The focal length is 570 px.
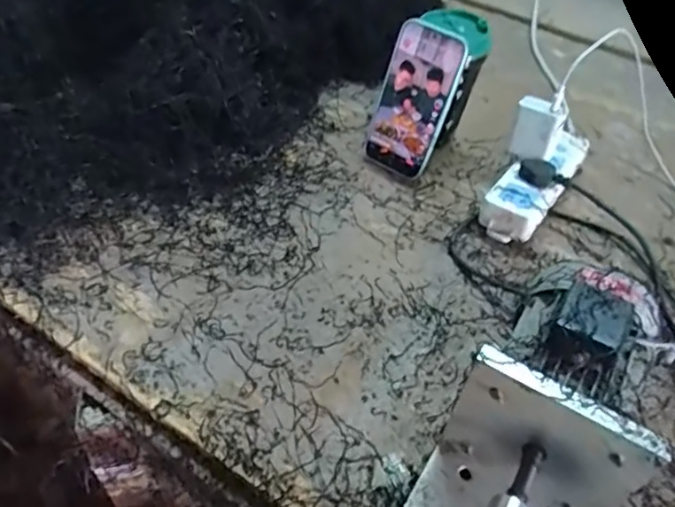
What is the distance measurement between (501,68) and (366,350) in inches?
21.63

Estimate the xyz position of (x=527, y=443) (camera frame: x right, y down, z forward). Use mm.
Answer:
(122, 122, 366)

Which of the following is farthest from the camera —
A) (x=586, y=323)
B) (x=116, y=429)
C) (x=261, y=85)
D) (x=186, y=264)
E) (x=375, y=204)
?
(x=261, y=85)

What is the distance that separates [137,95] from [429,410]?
1.448 feet

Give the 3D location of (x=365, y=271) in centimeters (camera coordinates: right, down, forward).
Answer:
(2.7, 1.8, 55.0)

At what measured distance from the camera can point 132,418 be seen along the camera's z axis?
0.44m

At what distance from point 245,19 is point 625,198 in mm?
491

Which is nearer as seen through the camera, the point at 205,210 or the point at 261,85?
the point at 205,210

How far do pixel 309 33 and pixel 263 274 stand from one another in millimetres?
370

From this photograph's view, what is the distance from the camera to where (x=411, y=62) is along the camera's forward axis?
606 mm

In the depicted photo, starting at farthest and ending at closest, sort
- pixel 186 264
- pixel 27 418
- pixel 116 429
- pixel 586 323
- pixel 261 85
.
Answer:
pixel 27 418 > pixel 261 85 > pixel 186 264 > pixel 116 429 > pixel 586 323

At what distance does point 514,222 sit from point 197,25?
41.2 cm

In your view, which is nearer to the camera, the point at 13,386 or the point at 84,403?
the point at 84,403

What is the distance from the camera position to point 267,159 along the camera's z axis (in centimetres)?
65.1

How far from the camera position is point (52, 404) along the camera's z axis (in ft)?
4.07

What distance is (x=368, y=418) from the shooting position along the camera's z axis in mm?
442

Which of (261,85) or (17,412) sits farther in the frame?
(17,412)

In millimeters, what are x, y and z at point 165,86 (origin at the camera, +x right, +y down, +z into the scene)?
(-192, -186, 631)

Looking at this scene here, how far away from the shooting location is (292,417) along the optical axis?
43.6 cm

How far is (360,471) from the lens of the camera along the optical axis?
411mm

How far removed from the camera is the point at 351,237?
583mm

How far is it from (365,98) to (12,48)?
43.9 centimetres

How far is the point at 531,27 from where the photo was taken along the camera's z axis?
36.25 inches
